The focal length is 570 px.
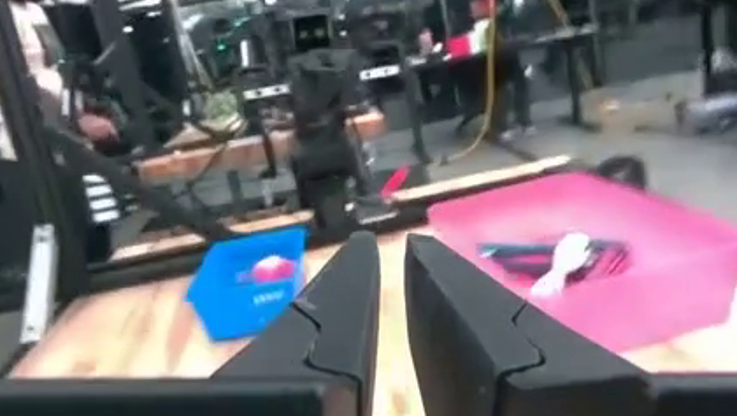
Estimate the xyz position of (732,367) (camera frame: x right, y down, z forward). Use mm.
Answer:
(250, 109, 409)

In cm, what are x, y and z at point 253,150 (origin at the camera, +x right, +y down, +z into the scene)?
(-35.1, -17.8, 172.3)

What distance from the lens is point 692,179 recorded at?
10.323 feet

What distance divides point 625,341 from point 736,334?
8.2 cm

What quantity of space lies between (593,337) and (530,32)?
4.742 meters

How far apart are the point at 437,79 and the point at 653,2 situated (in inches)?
75.21

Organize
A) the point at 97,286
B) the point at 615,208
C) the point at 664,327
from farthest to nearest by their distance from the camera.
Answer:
the point at 97,286 > the point at 615,208 > the point at 664,327

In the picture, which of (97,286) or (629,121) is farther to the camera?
(629,121)

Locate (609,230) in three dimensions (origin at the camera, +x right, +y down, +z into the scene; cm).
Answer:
(25.7, 2.3, 62.3)

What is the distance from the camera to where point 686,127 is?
162.81 inches

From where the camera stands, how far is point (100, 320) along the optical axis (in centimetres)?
67.4

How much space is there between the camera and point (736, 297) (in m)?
0.488

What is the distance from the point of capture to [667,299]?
43.6cm

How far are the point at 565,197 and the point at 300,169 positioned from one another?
33.1cm

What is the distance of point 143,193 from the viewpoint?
2.393 feet

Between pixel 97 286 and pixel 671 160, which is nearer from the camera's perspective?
pixel 97 286

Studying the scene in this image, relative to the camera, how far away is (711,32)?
4225 mm

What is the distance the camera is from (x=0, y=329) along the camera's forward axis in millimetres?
725

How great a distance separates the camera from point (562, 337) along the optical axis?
0.069 meters

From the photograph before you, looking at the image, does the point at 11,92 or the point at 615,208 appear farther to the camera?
the point at 11,92

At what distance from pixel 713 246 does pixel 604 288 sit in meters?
0.124

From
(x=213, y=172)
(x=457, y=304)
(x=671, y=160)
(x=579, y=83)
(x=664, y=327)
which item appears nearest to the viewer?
(x=457, y=304)
